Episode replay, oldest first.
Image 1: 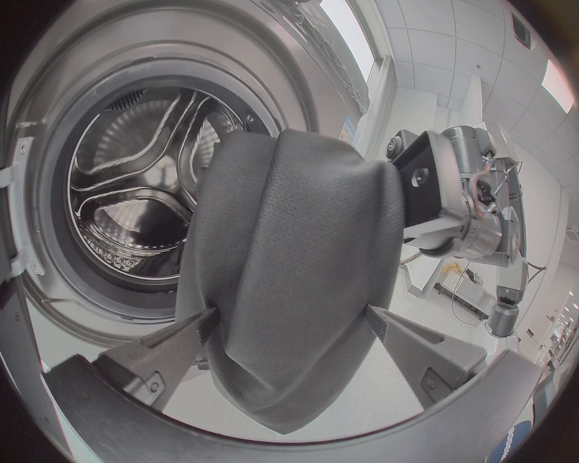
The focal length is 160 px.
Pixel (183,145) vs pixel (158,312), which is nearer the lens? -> Pixel (158,312).
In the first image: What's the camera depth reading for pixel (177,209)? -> Roughly 38.1 cm.
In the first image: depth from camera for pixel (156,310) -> Roughly 16.4 cm.
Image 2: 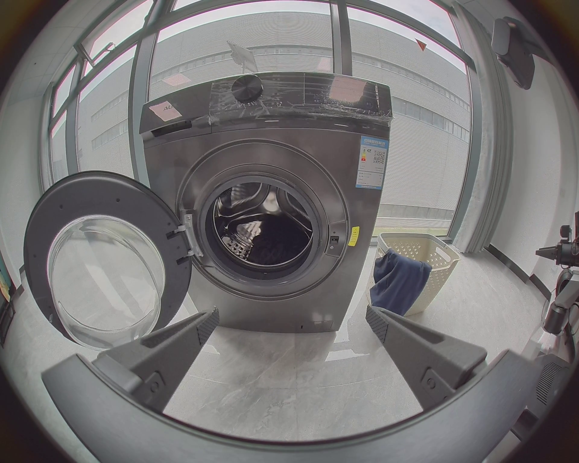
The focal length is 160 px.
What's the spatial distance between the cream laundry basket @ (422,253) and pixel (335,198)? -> Roughly 76.8 cm.
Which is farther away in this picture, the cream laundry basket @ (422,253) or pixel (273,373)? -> The cream laundry basket @ (422,253).
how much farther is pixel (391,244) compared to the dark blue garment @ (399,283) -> Roughly 22.8 cm.
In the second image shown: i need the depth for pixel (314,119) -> Roughly 25.8 cm.
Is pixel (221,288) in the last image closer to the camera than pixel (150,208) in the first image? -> No.
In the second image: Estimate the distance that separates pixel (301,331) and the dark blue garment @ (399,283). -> Roughly 42.0 cm.
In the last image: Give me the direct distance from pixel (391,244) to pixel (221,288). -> Roughly 78.1 cm.
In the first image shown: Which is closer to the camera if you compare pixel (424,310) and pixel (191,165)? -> Pixel (191,165).
